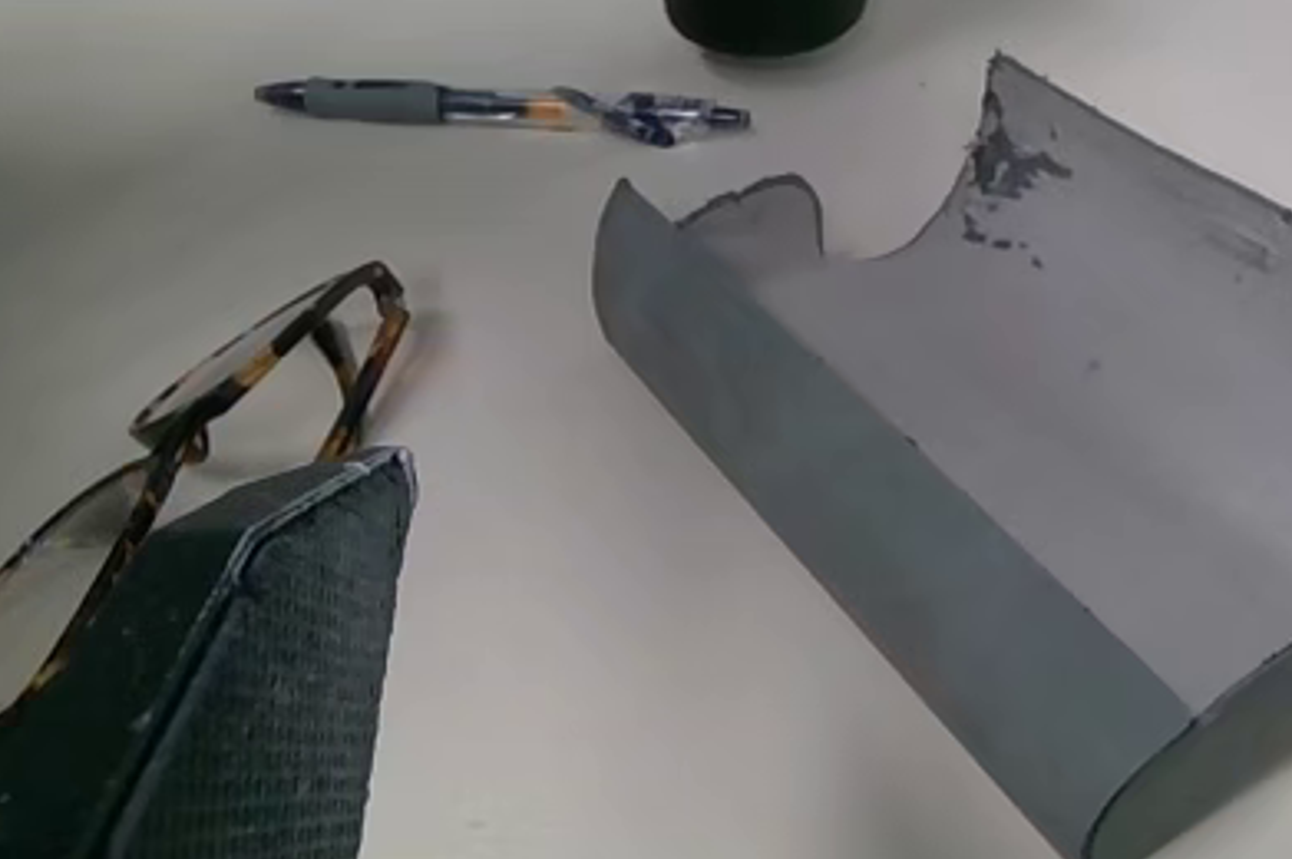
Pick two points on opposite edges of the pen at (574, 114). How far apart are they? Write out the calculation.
Real size ≈ 13.6 cm
Edge pixels: (259, 96), (747, 124)
Size in the image = sqrt((747 - 259)^2 + (124 - 96)^2) = 489 px
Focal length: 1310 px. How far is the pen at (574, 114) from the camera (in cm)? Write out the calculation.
Depth = focal length * real size / size in the image = 1310 * 13.6 / 489 = 36.4 cm
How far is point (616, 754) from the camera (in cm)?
19.2
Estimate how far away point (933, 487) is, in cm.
19.5
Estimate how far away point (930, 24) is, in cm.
40.8
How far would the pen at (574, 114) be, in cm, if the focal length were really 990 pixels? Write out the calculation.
Depth = focal length * real size / size in the image = 990 * 13.6 / 489 = 27.5 cm
